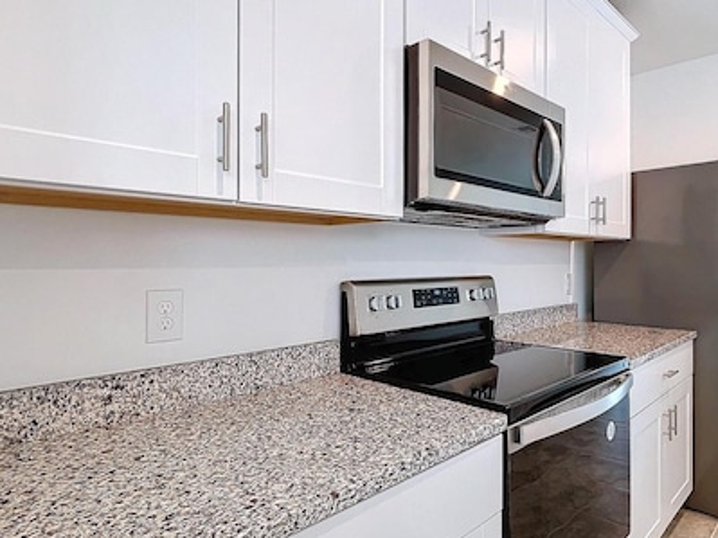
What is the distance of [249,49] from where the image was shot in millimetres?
1009

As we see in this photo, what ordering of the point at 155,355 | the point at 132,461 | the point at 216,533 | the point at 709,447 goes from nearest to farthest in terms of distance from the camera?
1. the point at 216,533
2. the point at 132,461
3. the point at 155,355
4. the point at 709,447

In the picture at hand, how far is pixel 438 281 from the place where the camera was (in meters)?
1.76

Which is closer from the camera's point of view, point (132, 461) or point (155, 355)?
point (132, 461)

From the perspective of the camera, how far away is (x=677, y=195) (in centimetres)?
223

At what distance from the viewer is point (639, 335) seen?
6.94 ft

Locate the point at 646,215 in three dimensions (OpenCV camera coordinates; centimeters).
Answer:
(149, -28, 235)

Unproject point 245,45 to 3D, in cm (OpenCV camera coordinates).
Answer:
(-21, -43, 100)

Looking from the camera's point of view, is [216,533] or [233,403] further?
[233,403]

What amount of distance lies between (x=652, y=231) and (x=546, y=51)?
117 cm

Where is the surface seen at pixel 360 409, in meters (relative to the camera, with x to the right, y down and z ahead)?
(0.01, 0.32, 1.17)

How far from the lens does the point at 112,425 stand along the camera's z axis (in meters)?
1.14

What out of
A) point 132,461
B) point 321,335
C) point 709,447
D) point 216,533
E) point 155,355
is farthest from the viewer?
point 709,447

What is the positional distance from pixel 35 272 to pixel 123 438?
367 millimetres

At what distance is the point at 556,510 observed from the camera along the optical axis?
124cm

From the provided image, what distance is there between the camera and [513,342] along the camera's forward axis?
195 centimetres

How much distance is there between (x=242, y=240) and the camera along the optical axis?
1366mm

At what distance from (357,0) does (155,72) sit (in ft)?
1.70

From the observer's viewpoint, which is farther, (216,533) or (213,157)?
(213,157)

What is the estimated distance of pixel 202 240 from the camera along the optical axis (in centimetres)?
130

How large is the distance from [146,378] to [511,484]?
0.85 meters

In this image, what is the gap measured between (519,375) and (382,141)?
762 mm

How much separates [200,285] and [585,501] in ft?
3.93
